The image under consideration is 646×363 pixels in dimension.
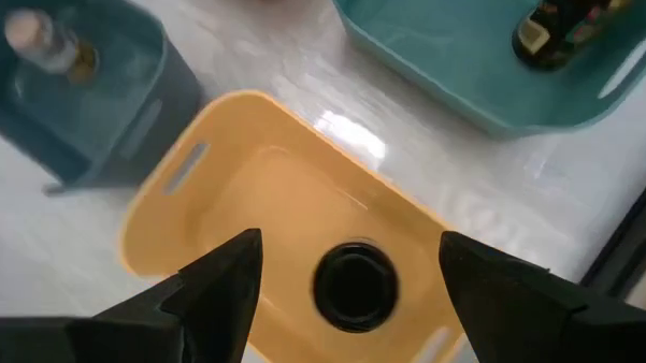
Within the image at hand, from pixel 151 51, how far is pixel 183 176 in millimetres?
139

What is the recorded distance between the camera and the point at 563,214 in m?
0.261

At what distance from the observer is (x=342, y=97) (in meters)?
0.297

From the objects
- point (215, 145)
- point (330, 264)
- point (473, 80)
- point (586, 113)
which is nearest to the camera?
point (330, 264)

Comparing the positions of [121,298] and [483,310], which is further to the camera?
[121,298]

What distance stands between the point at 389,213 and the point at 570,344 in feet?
0.640

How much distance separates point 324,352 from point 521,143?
22.3 centimetres

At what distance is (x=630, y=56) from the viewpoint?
8.55 inches

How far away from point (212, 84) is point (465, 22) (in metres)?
0.226

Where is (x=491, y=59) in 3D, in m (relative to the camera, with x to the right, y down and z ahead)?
(0.136, -0.099, 0.281)

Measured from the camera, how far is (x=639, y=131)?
0.262 m

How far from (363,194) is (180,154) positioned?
0.434 ft

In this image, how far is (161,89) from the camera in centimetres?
24.3

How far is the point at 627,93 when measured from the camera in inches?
7.41

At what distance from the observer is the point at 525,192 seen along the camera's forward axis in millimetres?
267

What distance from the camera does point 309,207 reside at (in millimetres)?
283

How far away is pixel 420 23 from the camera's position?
0.966 ft

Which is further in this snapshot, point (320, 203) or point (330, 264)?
point (320, 203)

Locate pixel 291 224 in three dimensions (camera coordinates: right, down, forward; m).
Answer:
(-0.025, 0.035, 0.283)

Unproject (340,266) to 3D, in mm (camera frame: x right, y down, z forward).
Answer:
(8, 41, 169)

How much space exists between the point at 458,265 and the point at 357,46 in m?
0.241

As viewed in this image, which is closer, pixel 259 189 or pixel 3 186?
pixel 259 189

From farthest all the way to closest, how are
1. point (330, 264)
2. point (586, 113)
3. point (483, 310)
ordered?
point (586, 113) > point (330, 264) > point (483, 310)
